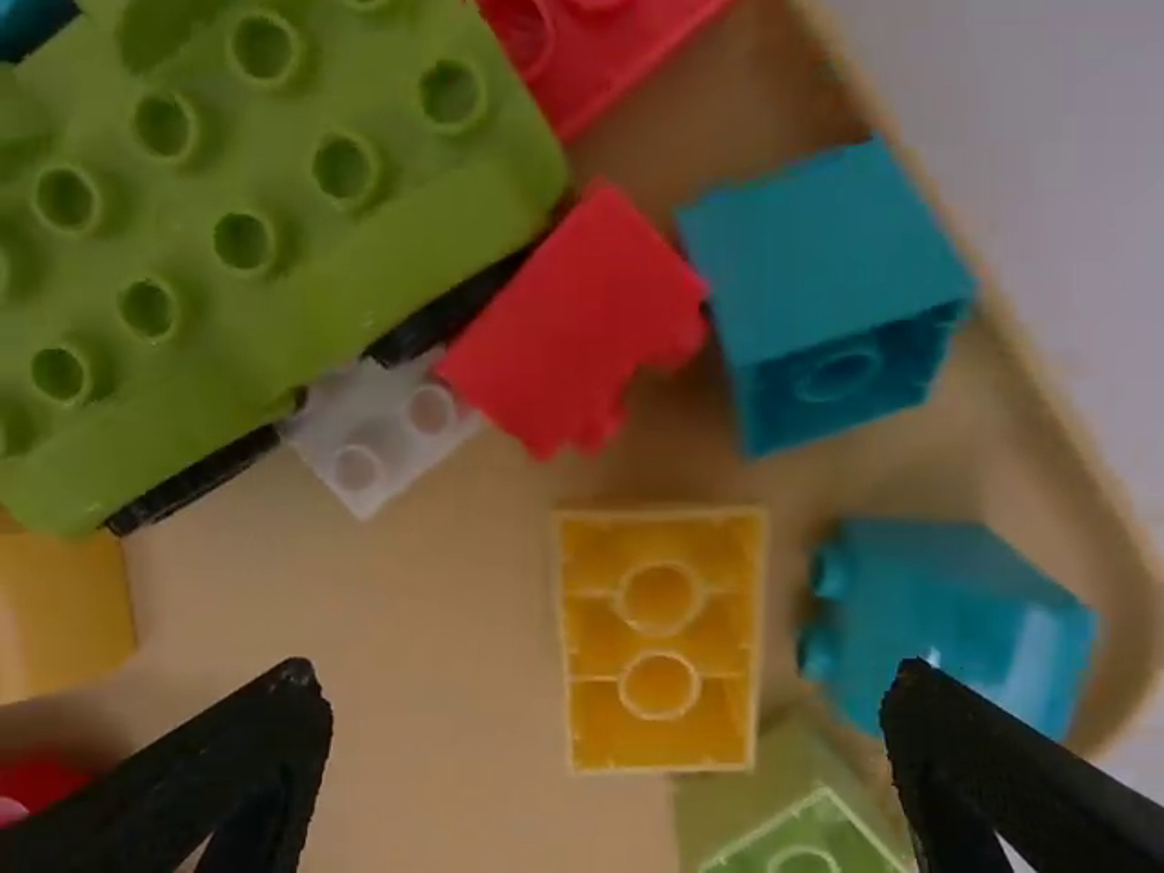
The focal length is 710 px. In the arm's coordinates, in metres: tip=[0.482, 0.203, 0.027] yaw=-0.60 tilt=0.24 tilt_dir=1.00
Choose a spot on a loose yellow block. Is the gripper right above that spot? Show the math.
Loose yellow block: at (659, 632)
Where the gripper would land: (601, 626)
Offset right in the image: about 0.009 m
Offset up in the image: about 0.000 m
Image right, in the arm's axes = (cos(yaw), sin(yaw)) = (cos(-0.60), sin(-0.60)) = (0.825, -0.565)
Image up, in the arm's axes = (-sin(yaw), cos(yaw)) = (0.565, 0.825)
Move = offset right * image right + offset up * image up = 0.009 * (0.825, -0.565) + 0.000 * (0.565, 0.825) = (0.007, -0.005) m
Target = tip + move = (0.482, 0.203) + (0.007, -0.005) = (0.489, 0.198) m
Length of the move = sqrt(0.007^2 + (-0.005)^2) = 0.009 m
Lined up (within 0.02 m)? 0.009 < 0.02, so yes
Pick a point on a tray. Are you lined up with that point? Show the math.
Tray: at (419, 637)
Where the gripper would land: (601, 626)
Offset right in the image: about -0.035 m
Offset up in the image: about -0.012 m
Image right, in the arm's axes = (cos(yaw), sin(yaw)) = (cos(-0.60), sin(-0.60)) = (0.825, -0.565)
Image up, in the arm's axes = (-sin(yaw), cos(yaw)) = (0.565, 0.825)
Move = offset right * image right + offset up * image up = -0.035 * (0.825, -0.565) + (-0.012) * (0.565, 0.825) = (-0.036, 0.010) m
Target = tip + move = (0.482, 0.203) + (-0.036, 0.010) = (0.446, 0.213) m
Length of the move = sqrt((-0.036)^2 + 0.010^2) = 0.037 m
Lined up (within 0.02 m)? 0.037 >= 0.02, so no
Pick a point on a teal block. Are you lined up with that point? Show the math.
Teal block: at (955, 619)
Where the gripper would land: (601, 626)
Offset right in the image: about 0.055 m
Offset up in the image: about 0.003 m
Image right, in the arm's axes = (cos(yaw), sin(yaw)) = (cos(-0.60), sin(-0.60)) = (0.825, -0.565)
Image up, in the arm's axes = (-sin(yaw), cos(yaw)) = (0.565, 0.825)
Move = offset right * image right + offset up * image up = 0.055 * (0.825, -0.565) + 0.003 * (0.565, 0.825) = (0.047, -0.029) m
Target = tip + move = (0.482, 0.203) + (0.047, -0.029) = (0.529, 0.174) m
Length of the move = sqrt(0.047^2 + (-0.029)^2) = 0.055 m
Lined up (within 0.02 m)? 0.055 >= 0.02, so no
